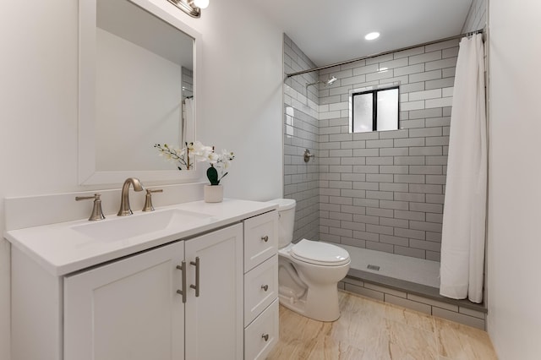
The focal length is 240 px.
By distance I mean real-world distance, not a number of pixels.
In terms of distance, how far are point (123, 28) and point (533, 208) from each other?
201 cm

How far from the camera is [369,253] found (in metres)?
2.86

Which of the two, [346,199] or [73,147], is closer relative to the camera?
[73,147]

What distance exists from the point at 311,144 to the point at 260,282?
2.14 metres

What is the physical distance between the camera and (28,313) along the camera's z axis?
0.72 m

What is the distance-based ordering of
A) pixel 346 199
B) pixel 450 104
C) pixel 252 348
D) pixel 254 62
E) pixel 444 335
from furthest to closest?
1. pixel 346 199
2. pixel 450 104
3. pixel 254 62
4. pixel 444 335
5. pixel 252 348

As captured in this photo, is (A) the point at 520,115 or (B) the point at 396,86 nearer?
(A) the point at 520,115

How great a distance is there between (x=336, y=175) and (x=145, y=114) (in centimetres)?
245

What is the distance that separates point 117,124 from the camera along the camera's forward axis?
1156 millimetres

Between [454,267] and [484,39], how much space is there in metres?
1.66

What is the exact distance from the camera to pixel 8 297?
833 mm

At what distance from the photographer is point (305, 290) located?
1.92 metres

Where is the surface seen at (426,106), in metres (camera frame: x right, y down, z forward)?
(1.70, -0.80, 2.62)

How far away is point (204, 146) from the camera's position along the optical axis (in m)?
1.45

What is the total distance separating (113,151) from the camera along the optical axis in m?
1.13

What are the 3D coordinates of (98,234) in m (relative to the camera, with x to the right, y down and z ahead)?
(-0.68, 0.22, 0.96)

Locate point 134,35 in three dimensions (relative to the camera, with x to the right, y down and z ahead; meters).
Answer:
(-0.68, -0.72, 1.21)

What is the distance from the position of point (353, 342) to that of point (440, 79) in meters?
2.65

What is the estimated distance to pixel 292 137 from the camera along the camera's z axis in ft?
8.62

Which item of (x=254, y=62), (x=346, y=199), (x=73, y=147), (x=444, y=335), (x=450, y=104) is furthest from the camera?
(x=346, y=199)

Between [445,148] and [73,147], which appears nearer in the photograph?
[73,147]

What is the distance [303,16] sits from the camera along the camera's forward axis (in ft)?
7.16

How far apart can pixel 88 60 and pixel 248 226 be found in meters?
1.00
